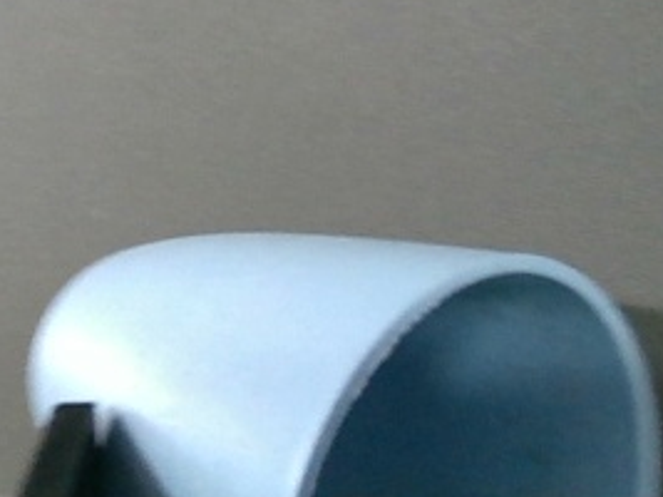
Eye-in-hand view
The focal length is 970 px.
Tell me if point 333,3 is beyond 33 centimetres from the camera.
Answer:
No.
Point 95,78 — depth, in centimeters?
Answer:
26.0 centimetres.
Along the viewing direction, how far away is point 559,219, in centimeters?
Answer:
19.0 centimetres.
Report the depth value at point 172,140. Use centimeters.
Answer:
24.5 centimetres.
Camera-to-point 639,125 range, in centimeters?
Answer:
18.1 centimetres.
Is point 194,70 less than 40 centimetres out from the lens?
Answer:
Yes.
